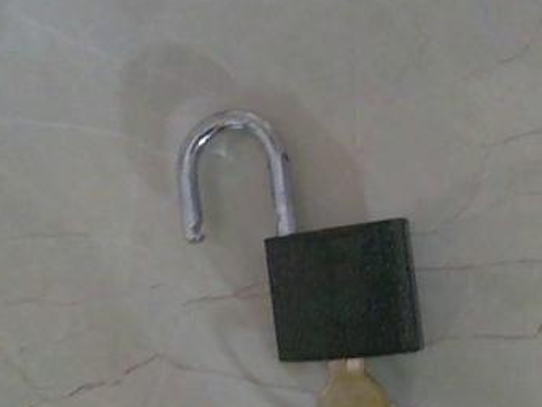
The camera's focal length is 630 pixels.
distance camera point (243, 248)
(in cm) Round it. 15 cm.
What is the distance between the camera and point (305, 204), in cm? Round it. 15 cm.
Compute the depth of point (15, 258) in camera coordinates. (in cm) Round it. 17 cm.
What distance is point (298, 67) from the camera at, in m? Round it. 0.15 m.
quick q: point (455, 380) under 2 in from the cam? No.
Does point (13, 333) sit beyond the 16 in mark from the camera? No.
